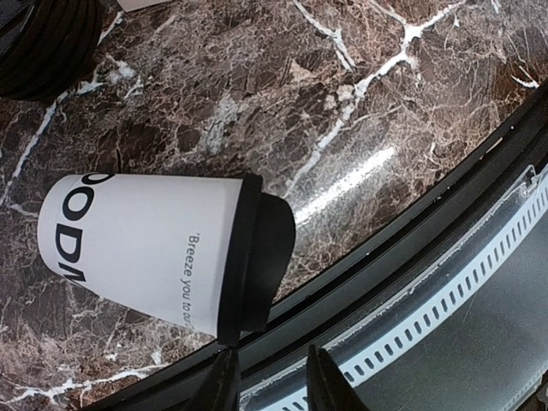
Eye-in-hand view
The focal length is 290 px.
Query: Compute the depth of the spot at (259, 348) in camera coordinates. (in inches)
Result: About 8.4 in.
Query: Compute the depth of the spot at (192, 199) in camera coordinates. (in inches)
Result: About 4.7 in.
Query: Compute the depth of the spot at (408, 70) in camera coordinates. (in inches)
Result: About 7.4 in.
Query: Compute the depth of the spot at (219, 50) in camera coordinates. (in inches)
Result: About 6.7 in.
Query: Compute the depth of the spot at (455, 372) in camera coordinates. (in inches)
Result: About 9.9 in.
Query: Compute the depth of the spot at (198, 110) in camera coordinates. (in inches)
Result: About 7.0 in.
